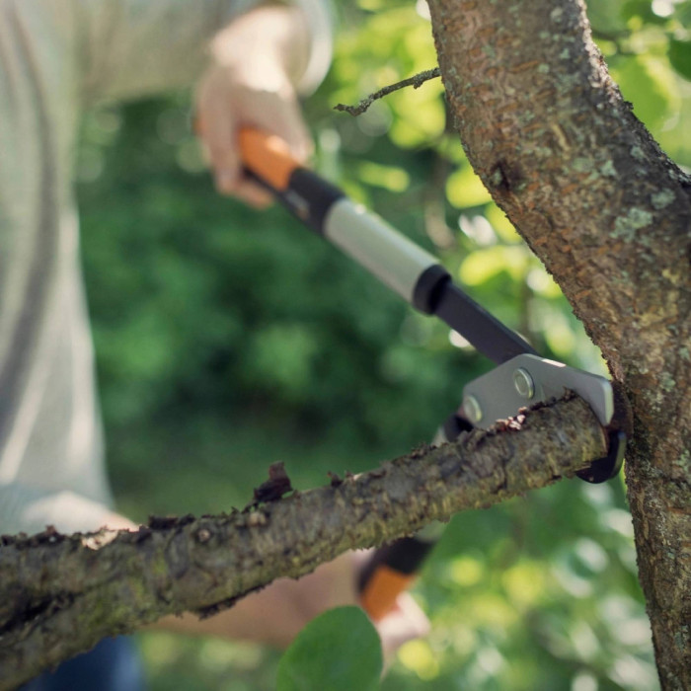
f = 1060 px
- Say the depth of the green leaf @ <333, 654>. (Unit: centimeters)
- 63.8 centimeters
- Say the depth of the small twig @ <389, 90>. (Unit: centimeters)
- 65.0 centimeters
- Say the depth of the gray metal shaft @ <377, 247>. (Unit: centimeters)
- 89.9 centimeters
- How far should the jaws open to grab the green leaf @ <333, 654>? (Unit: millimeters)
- 47 millimeters
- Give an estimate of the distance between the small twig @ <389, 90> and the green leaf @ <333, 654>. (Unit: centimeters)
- 34.4 centimeters
